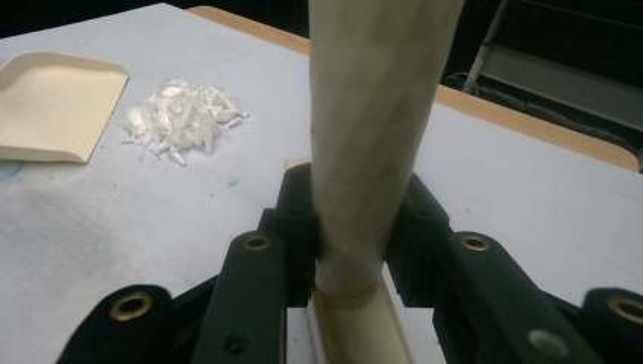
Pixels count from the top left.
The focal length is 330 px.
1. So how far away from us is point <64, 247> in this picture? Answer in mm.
231
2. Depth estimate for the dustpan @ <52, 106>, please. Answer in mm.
354
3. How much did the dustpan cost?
Can't tell from a photo
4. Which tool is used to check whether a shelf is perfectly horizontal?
A spirit level
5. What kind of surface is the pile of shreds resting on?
A pale tabletop
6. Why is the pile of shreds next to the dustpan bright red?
The pile of shreds isn't red; it is white.
